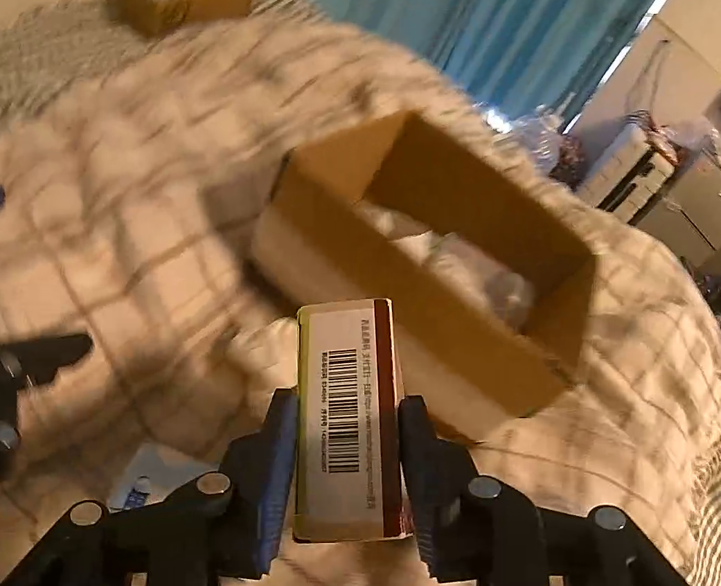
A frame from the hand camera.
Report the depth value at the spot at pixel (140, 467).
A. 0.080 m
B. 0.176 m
B
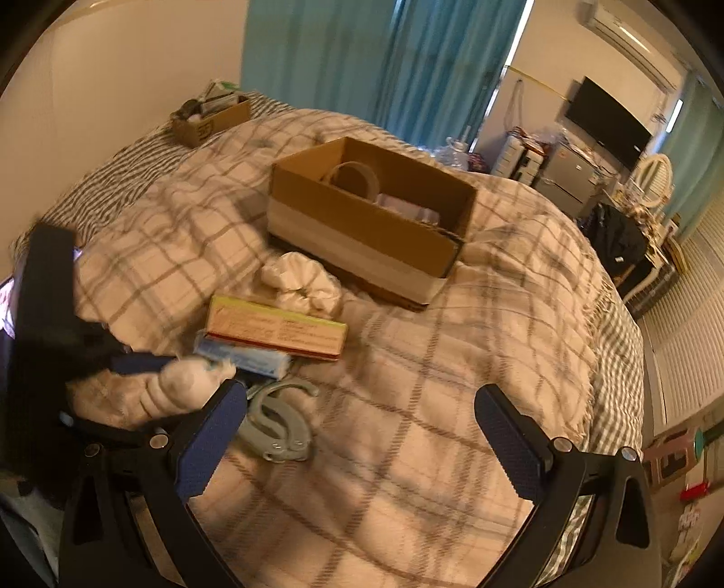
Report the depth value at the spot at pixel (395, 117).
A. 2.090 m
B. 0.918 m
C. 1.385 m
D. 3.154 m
A
